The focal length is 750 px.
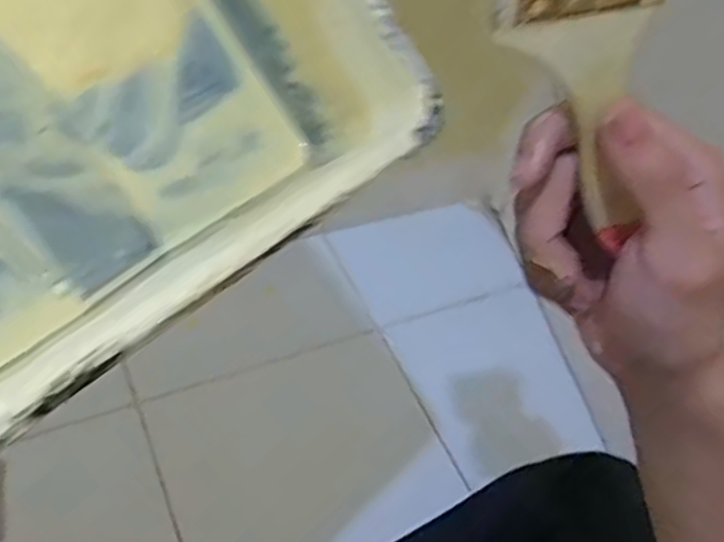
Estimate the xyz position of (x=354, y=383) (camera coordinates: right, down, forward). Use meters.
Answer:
(-0.009, 0.132, 0.911)

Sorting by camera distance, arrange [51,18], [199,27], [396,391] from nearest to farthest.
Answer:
[51,18] → [199,27] → [396,391]

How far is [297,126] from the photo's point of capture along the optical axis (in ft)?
0.993

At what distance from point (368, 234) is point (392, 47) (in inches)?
28.94

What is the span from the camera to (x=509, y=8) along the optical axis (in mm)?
222

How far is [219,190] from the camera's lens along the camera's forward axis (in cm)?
28.3

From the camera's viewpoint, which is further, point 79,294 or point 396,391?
point 396,391

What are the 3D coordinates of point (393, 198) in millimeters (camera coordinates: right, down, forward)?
(40, -96, 965)

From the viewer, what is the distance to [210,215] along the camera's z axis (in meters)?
0.278

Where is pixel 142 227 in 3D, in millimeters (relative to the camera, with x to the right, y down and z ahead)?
(-78, -16, 263)

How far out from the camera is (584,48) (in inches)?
8.97

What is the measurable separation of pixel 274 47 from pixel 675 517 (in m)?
0.274

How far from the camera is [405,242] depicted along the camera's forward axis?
0.969m

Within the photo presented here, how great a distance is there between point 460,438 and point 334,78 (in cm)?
66.9

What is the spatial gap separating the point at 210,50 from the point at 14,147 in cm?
9.2

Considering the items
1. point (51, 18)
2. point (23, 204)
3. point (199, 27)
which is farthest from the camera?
point (199, 27)

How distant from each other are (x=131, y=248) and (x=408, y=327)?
687 mm

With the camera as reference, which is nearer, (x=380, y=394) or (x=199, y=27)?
(x=199, y=27)

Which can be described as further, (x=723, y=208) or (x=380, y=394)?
(x=380, y=394)

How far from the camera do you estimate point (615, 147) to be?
0.241 meters

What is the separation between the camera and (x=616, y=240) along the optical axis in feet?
0.912

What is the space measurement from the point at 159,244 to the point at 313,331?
0.676m

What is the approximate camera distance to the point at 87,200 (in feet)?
0.818
